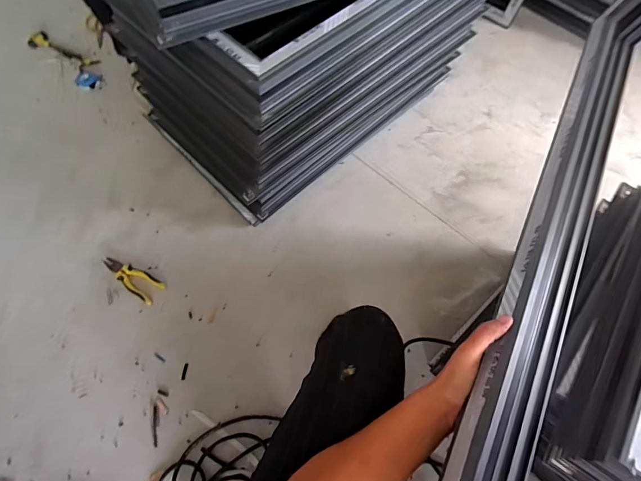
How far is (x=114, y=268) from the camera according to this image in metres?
1.01

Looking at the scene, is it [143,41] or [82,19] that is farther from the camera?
[82,19]

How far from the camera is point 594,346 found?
1.817ft

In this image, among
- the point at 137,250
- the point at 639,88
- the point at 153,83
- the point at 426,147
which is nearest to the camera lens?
the point at 153,83

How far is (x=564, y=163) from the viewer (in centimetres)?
51.7

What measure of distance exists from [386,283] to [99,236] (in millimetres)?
840

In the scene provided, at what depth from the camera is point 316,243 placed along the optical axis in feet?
3.69

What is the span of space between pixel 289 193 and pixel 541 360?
31.97 inches

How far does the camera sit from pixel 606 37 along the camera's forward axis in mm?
626

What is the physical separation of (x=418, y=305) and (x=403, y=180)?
17.42 inches

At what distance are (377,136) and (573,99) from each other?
785 mm

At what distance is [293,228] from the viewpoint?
113.7 centimetres

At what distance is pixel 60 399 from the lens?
865 millimetres

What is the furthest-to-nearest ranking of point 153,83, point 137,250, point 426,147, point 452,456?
point 426,147 → point 137,250 → point 153,83 → point 452,456

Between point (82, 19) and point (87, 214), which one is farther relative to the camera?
point (82, 19)

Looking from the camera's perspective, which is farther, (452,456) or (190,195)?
(190,195)

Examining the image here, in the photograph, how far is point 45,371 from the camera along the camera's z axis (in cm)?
88.2

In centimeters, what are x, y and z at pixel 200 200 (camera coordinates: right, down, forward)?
(-36.8, -12.3, 114.4)

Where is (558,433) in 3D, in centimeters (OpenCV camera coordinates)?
(31.8, 25.9, 50.6)

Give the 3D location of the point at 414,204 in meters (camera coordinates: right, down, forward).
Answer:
(0.292, -0.111, 1.185)

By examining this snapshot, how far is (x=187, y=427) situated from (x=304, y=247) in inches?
21.88

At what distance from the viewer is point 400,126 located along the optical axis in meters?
1.36

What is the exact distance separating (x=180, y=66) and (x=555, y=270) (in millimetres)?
793
